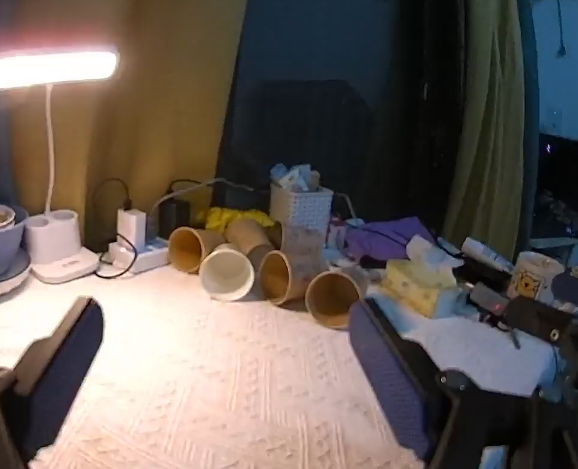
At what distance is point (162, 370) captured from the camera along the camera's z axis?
32.7 cm

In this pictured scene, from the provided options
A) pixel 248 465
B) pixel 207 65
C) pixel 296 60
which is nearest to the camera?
pixel 248 465

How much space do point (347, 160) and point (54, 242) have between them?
0.942 meters

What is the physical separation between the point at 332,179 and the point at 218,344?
850mm

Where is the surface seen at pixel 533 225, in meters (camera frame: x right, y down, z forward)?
(0.936, -0.014, 1.170)

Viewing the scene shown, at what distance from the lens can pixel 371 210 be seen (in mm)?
1343

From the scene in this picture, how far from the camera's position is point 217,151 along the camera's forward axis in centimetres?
63.5

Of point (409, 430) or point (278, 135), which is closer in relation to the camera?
point (409, 430)

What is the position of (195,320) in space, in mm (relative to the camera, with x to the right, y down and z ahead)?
(-111, 106, 429)

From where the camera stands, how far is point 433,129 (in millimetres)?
1165

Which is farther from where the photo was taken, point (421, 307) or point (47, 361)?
point (421, 307)

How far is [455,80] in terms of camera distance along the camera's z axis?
1.109m

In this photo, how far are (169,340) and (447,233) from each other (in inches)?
43.12

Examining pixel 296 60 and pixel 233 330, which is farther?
pixel 296 60

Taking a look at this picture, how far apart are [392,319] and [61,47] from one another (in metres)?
0.592

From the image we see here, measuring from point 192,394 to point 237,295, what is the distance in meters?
0.201

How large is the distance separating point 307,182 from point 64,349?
2.156ft

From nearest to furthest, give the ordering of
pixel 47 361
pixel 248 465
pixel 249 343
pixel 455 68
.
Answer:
pixel 47 361 < pixel 248 465 < pixel 249 343 < pixel 455 68

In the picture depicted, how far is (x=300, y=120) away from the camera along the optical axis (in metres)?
1.021

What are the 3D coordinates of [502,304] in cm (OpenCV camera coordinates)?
(31.8, 10.6, 47.0)

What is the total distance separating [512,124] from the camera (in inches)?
42.62

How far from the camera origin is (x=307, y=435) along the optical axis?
0.280 meters

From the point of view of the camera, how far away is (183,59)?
52.0cm
